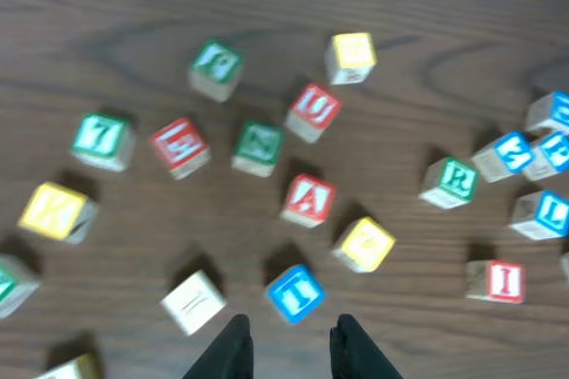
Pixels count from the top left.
How wide is the yellow block at (58, 202), so I know how far to open the claw? [mm]
32 millimeters

How wide is the red-faced cube at (177, 142), so I know how far to open the claw? [mm]
31 millimeters

Distance from the red-faced cube at (177, 142) to the yellow block at (58, 202)? [mm]
88 millimeters

